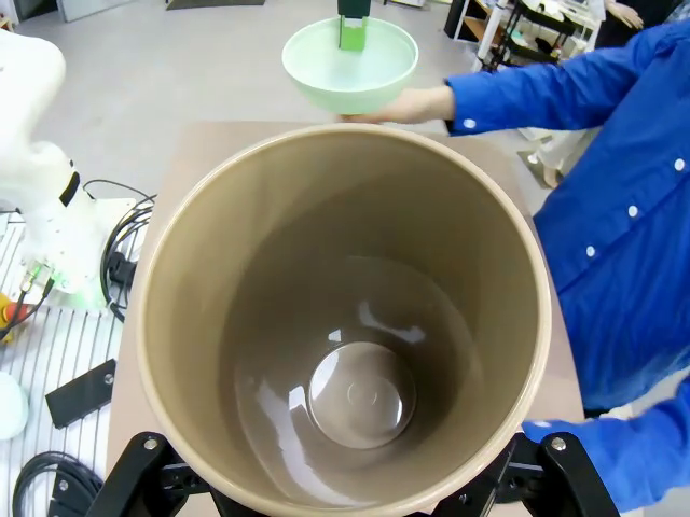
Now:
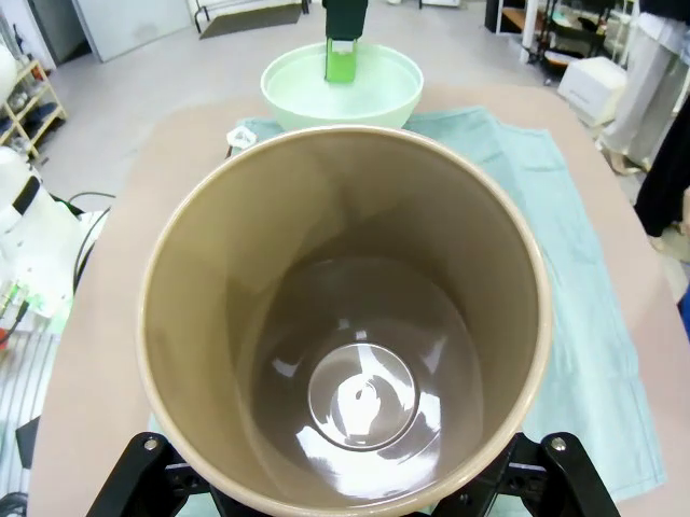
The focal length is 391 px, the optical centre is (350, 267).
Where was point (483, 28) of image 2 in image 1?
[442, 32]
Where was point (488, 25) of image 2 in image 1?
[448, 30]
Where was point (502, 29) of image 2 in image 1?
[460, 36]
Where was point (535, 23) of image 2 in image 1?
[493, 36]
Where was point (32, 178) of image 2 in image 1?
[75, 173]
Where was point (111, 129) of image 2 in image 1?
[74, 95]
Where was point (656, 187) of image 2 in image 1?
hidden
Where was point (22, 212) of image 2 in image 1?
[66, 205]
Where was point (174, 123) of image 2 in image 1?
[196, 136]
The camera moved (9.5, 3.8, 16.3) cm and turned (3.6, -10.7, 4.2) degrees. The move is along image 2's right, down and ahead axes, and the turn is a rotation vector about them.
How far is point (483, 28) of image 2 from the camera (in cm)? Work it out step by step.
In image 1: (442, 32)
Lens distortion: too large to triangulate
Estimated depth ≈ 260.0 cm
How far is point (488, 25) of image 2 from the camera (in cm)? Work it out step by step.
In image 1: (448, 30)
Lens distortion: too large to triangulate
Estimated depth ≈ 253.1 cm
